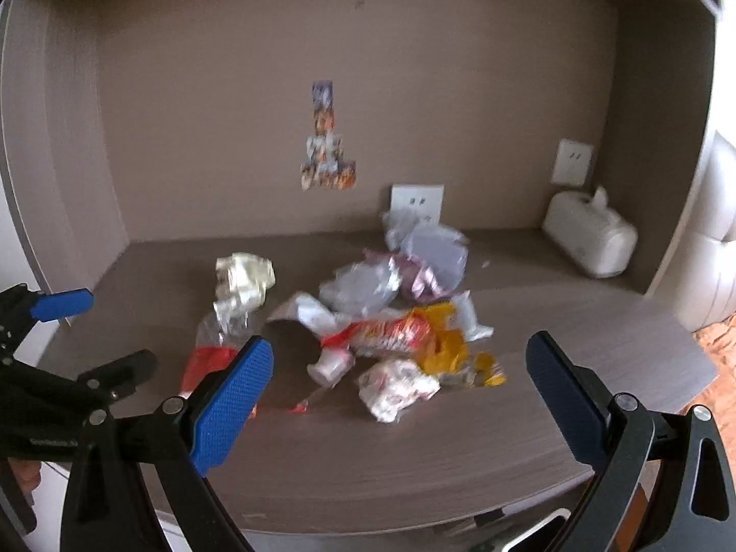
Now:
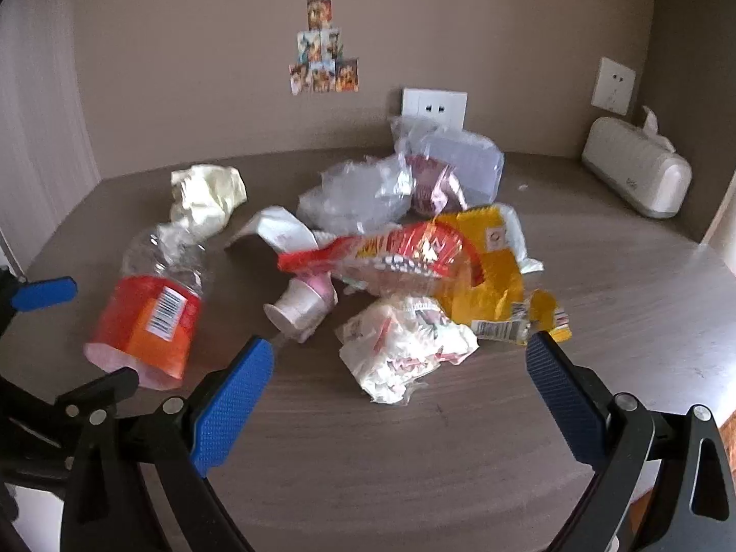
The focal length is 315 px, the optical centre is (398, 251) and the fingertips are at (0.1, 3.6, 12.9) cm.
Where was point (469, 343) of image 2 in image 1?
[433, 387]
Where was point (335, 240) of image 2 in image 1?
[350, 324]
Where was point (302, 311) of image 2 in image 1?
[332, 369]
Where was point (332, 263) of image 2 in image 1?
[350, 340]
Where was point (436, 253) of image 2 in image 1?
[414, 334]
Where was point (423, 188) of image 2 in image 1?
[407, 280]
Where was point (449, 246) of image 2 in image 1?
[421, 329]
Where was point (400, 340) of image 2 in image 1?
[393, 385]
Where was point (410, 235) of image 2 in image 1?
[398, 324]
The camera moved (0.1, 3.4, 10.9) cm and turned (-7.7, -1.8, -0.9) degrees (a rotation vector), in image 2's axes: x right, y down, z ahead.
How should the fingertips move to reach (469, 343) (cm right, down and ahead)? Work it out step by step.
In image 1: (433, 387)
Lens distortion: small
With the camera's turn undone = (433, 387) rotated by (7.7, 1.8, 0.9) degrees = (439, 340)
Parallax in x = 439 − 469 = -30 px
Pixels from centre = 439 − 398 = 41 px
Depth = (focal length × move right − pixels from centre × move ahead) ÷ parallax = (315 × 0.1 − 41 × 10.9) ÷ (-30) = (31.5 − 446.9) ÷ (-30) = -415.4 ÷ (-30) = 13.8 cm
Right of the camera ≈ 3.3 cm
Down from the camera ≈ 4.3 cm
From the fingertips = (right, down, depth) − fingertips = (3.3, 4.3, 13.8) − (0.1, 3.6, 12.9) = (3.2, 0.7, 0.9) cm
Between the fingers? maybe
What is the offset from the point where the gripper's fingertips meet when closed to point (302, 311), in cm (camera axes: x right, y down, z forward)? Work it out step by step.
In image 1: (332, 369)
Lens distortion: small
With the camera's turn undone = (332, 369) rotated by (7.7, 1.8, 0.9) degrees = (343, 321)
Parallax in x = 343 − 302 = 41 px
Pixels from centre = 343 − 398 = -55 px
Depth = (focal length × move right − pixels from centre × move ahead) ÷ parallax = (315 × 0.1 − (-55) × 10.9) ÷ 41 = (31.5 − (-599.5)) ÷ 41 = 631 ÷ 41 = 15.4 cm
Right of the camera ≈ -4.9 cm
Down from the camera ≈ 3.0 cm
From the fingertips = (right, down, depth) − fingertips = (-4.9, 3.0, 15.4) − (0.1, 3.6, 12.9) = (-5.0, -0.6, 2.5) cm
Between the fingers? no
